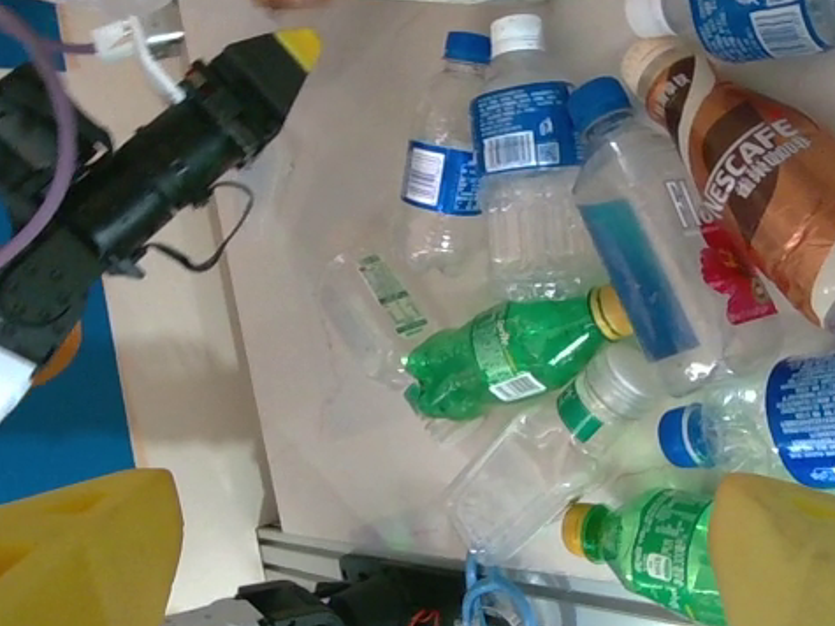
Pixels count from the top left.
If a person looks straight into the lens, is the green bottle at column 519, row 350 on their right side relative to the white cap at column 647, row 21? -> yes
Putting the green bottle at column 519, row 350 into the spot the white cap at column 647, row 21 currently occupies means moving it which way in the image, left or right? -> right
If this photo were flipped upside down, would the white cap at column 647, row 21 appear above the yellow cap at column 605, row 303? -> no
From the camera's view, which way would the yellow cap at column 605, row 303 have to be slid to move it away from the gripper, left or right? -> right
